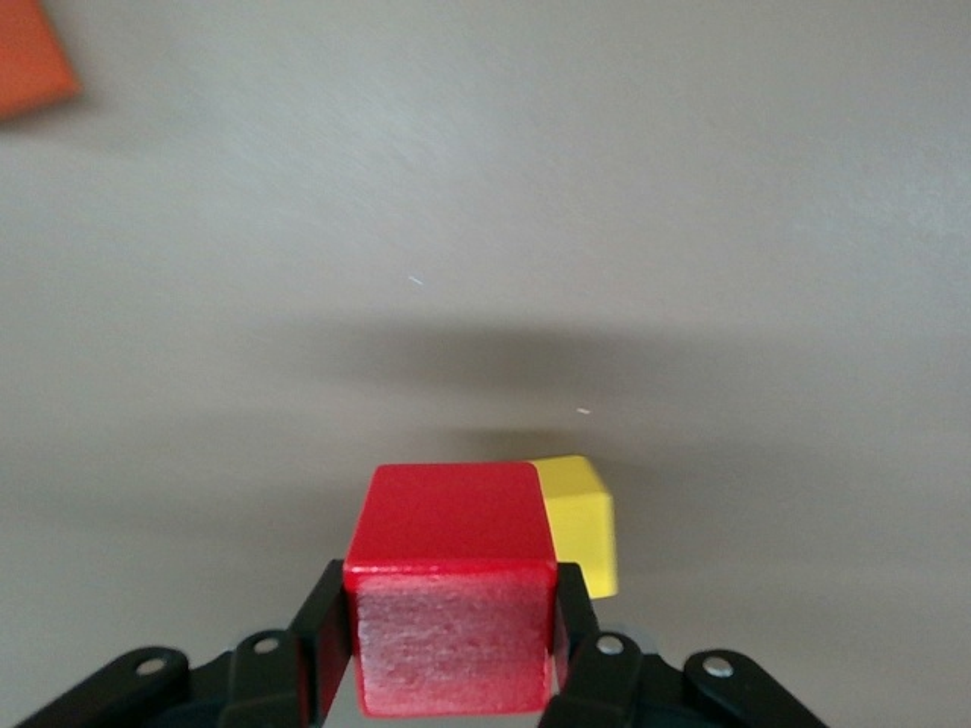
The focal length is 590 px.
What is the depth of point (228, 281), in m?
0.26
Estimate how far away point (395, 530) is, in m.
0.15
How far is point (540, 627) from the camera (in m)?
0.14
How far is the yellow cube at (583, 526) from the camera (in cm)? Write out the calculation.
Physical size ≈ 6.3 cm
Endpoints: (565, 456), (603, 597)
Apparent size = √((603 − 565)² + (597 − 456)²) = 146 px
Distance = focal length × physical size / apparent size = 590 × 6.3 / 146 = 25.5 cm
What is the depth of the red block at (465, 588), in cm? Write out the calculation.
Physical size ≈ 4.8 cm
Endpoints: (348, 592), (554, 586)
Apparent size = √((554 − 348)² + (592 − 586)²) = 206 px
Distance = focal length × physical size / apparent size = 590 × 4.8 / 206 = 13.7 cm
